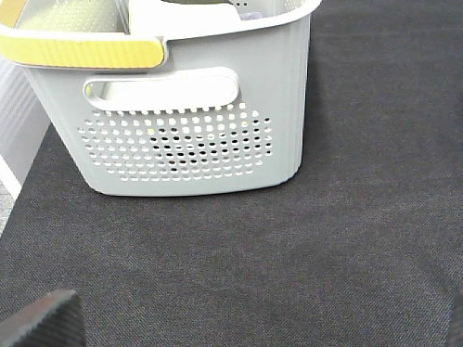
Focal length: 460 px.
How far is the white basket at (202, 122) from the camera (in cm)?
41.3
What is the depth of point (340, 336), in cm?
36.8
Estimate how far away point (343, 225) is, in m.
0.440
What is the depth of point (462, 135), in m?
0.512
